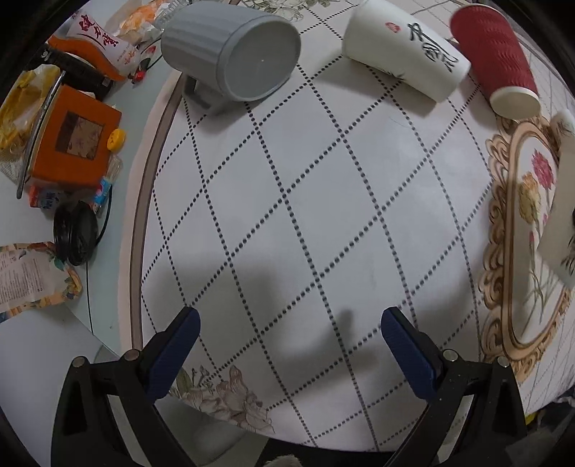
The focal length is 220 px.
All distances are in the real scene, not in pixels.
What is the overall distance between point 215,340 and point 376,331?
130mm

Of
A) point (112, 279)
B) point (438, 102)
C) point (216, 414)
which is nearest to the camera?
point (438, 102)

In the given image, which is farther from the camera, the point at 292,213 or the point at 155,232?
the point at 155,232

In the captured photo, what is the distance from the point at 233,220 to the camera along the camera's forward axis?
162mm

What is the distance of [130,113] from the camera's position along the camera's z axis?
201 mm

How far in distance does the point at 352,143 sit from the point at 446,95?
0.090 m

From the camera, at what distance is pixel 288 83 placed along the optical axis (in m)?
0.153

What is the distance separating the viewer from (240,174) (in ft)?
0.528

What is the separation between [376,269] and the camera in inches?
5.58

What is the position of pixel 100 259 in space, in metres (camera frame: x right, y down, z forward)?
(-0.246, 0.021, 0.209)

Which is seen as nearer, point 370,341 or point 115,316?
point 370,341

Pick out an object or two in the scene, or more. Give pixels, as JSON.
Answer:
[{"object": "printed leaflet", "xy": [28, 276]}, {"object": "red ribbed cup", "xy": [499, 60]}, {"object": "cable", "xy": [75, 234]}, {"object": "grey mug", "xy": [234, 54]}, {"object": "orange box", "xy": [75, 140]}, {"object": "white calligraphy cup", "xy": [406, 54]}]

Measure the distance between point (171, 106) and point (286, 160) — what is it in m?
0.152

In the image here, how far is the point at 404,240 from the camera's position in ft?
0.451

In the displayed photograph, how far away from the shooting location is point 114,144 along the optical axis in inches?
7.49

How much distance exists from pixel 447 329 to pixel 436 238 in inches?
2.85

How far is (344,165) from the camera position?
0.146m

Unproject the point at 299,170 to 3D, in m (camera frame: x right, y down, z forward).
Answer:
(0.008, -0.052, 0.152)
